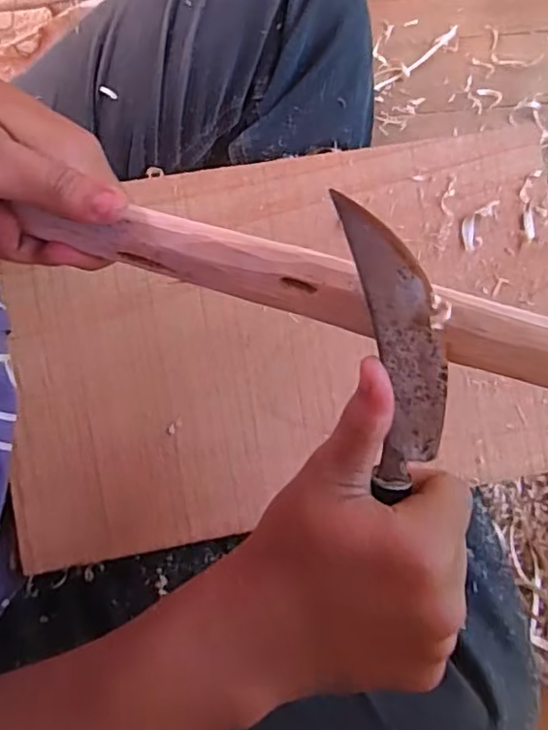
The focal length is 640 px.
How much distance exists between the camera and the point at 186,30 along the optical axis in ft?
1.094

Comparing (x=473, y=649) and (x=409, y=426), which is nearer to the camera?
(x=409, y=426)

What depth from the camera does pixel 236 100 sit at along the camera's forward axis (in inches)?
13.53

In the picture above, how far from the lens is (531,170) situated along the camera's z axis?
14.20 inches

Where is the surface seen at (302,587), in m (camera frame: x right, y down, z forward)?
(0.010, 0.076, 0.237)

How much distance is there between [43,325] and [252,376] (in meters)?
0.118

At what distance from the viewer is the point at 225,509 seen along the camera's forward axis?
1.223 ft

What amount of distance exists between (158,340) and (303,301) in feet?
0.446

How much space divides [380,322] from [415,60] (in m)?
0.522

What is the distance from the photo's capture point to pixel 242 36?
32.7 cm

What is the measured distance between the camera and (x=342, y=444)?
24.4 centimetres

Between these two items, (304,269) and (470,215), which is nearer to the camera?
(304,269)

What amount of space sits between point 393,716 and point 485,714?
0.044 metres

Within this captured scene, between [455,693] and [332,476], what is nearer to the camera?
[332,476]

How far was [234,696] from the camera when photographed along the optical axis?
0.256m

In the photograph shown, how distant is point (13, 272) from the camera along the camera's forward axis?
343mm

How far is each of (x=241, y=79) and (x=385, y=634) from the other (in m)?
0.278

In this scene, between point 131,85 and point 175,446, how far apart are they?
8.21 inches

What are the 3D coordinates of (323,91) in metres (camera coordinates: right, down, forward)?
(0.029, -0.162, 0.355)

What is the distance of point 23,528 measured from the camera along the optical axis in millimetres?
362

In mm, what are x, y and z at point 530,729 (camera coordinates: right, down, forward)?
(131, 182, 350)
